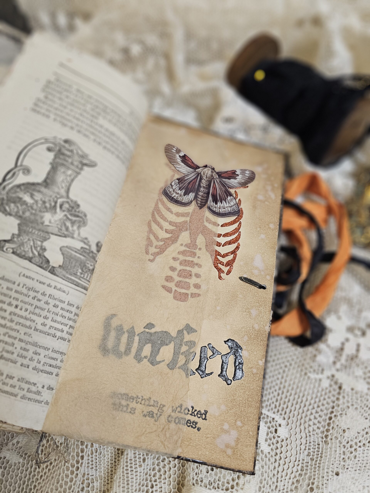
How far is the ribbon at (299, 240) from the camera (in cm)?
18.4
